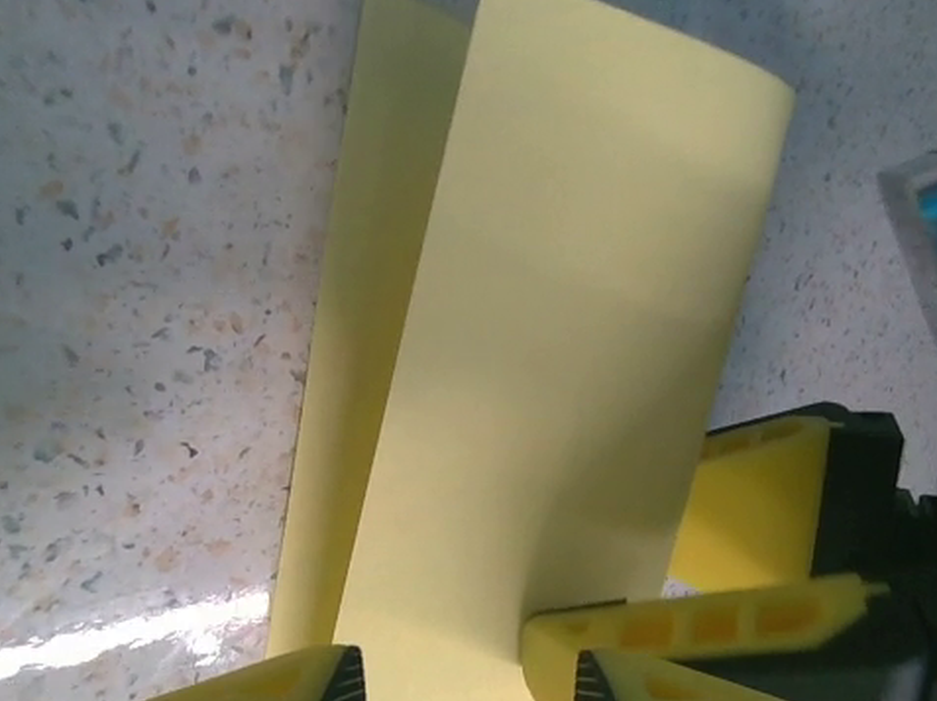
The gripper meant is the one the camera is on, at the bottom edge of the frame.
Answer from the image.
Figure out whether the yellow slab seen at [609, 161] lies left or right of the hand. -> right
How far forward, along the gripper's axis, is the yellow slab seen at [609, 161] from the tips of the jaws? -> approximately 2.6 inches
